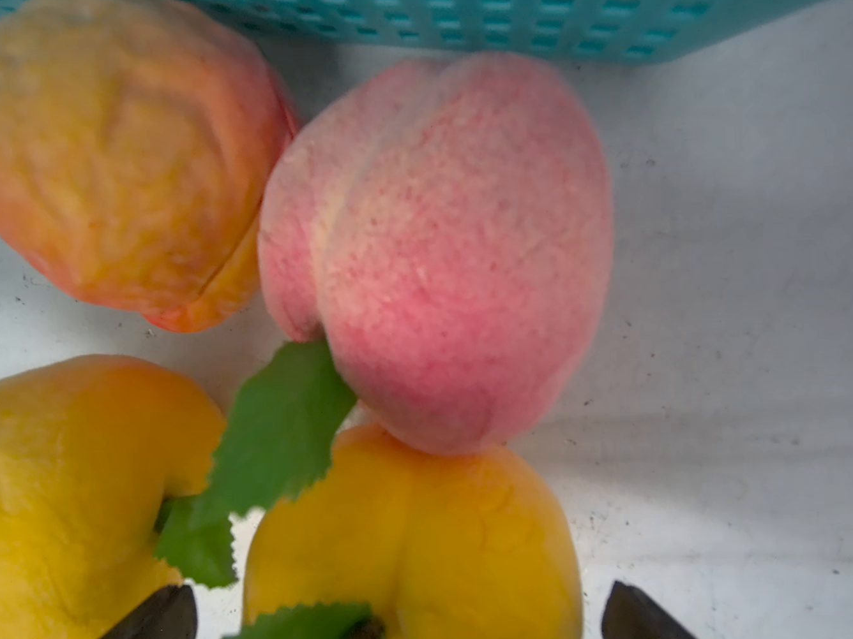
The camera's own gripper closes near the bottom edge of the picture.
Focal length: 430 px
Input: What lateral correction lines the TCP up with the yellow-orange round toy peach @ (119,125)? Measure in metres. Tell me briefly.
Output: For the yellow-orange round toy peach @ (119,125): 0.054 m left.
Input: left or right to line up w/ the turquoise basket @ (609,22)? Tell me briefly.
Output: Looks like right.
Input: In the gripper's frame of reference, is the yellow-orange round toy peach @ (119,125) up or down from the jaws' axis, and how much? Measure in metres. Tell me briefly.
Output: Around 0.090 m up, I think.
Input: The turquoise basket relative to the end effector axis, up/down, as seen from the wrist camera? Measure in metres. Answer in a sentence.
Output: Move 0.107 m up.
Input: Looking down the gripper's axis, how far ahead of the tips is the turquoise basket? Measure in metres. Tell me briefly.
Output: 0.045 m in the pointing direction.
